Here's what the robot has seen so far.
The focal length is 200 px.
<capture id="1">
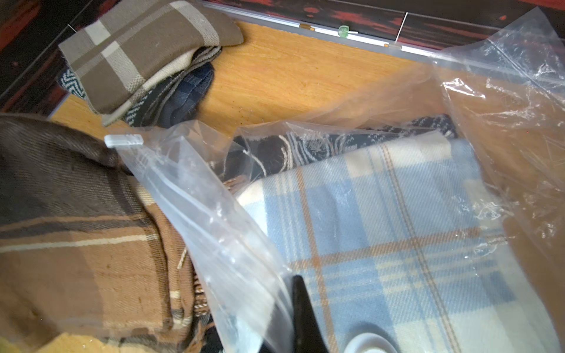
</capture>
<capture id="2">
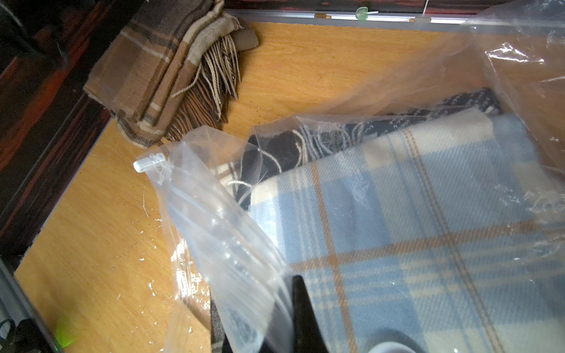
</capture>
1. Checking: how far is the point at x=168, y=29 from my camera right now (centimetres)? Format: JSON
{"value_cm": 33.9}
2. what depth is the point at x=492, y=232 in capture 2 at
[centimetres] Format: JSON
{"value_cm": 14.4}
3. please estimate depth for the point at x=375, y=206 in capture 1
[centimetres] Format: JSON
{"value_cm": 19.9}
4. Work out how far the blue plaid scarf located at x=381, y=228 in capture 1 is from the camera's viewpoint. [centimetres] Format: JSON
{"value_cm": 19.3}
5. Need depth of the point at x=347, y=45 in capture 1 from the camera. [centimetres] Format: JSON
{"value_cm": 39.6}
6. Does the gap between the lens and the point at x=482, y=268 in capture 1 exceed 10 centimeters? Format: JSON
{"value": true}
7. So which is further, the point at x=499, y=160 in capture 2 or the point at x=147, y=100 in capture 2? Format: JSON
{"value": "point at x=147, y=100 in capture 2"}
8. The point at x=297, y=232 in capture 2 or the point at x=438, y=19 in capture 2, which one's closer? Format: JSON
{"value": "point at x=297, y=232 in capture 2"}
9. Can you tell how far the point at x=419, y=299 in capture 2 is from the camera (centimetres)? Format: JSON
{"value_cm": 14.9}
